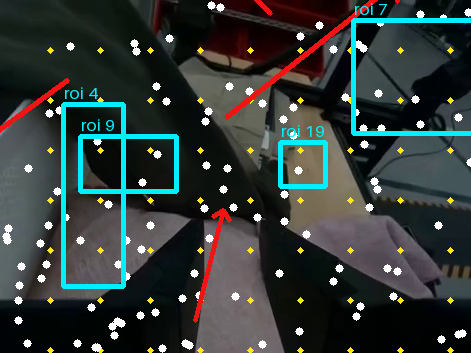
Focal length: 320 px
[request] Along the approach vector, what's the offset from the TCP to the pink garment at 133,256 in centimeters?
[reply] The pink garment at 133,256 is 12.5 cm ahead.
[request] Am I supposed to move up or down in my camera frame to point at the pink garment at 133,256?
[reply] Down, in its own frame.
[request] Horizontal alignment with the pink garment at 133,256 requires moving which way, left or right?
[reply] Hmm, left.
